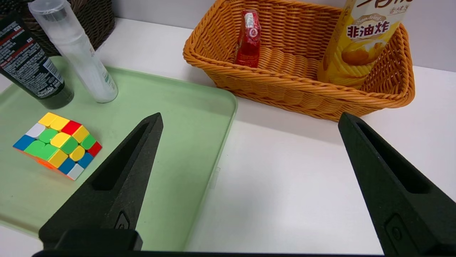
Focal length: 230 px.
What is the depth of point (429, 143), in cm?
33.9
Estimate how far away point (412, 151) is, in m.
0.331
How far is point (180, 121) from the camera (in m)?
0.359
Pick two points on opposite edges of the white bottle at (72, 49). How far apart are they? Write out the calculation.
True size ≈ 3.8 cm
Edges: (64, 56), (88, 39)
Size in the image = √((88 − 64)² + (56 − 39)²) = 29 px
